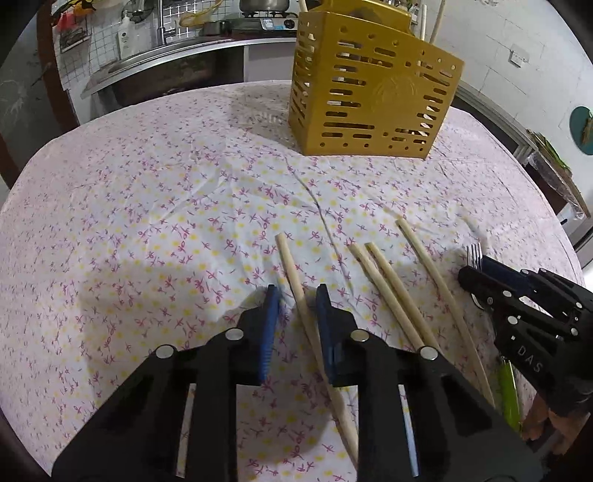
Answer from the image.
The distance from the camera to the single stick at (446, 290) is 13.2 centimetres.
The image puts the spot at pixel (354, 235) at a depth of 15.2 centimetres.
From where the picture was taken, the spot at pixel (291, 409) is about 9.0 centimetres away.
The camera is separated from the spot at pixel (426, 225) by 16.4 centimetres.
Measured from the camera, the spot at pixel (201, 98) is 25.7 centimetres away.
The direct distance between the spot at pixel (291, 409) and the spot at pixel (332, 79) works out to 21.2 centimetres.
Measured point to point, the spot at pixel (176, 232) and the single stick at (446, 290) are 19.0 centimetres apart.
